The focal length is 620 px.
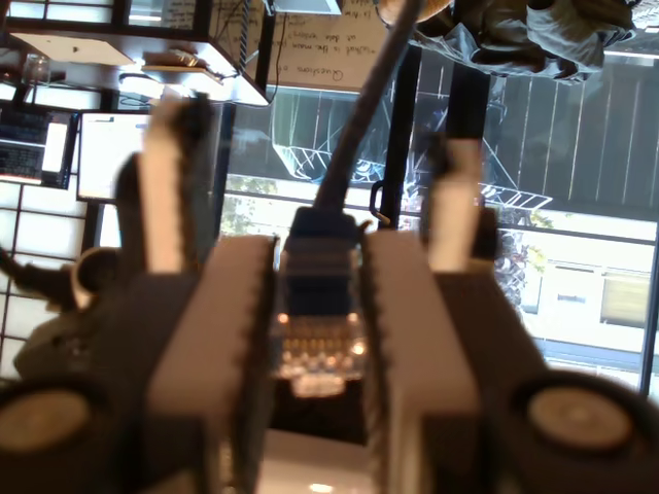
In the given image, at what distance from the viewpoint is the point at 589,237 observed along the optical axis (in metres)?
3.435

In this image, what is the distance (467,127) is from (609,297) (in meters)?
1.470

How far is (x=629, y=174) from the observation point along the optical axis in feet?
11.177

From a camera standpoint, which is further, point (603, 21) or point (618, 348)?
point (618, 348)

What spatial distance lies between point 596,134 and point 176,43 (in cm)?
248.0

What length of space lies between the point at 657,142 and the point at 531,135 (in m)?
0.669

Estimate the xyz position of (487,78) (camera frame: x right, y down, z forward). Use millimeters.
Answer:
(664, -713, 2609)

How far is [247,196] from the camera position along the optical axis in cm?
337.2

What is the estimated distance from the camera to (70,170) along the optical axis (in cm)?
230.5

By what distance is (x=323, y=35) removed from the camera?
2495 millimetres

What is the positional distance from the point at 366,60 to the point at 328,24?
0.201 m

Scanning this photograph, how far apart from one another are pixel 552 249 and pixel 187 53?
2381 mm

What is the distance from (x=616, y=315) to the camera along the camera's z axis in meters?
3.452

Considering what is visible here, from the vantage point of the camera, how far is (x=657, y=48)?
312.6 cm

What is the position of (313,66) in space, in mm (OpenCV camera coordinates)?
(-54, -744, 2532)

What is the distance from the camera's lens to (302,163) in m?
3.402

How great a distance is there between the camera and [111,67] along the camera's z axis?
202.0 cm

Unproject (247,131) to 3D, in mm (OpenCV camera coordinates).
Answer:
(-416, -629, 3290)

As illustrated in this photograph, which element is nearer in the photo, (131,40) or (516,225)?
(131,40)

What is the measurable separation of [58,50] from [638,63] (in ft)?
9.403
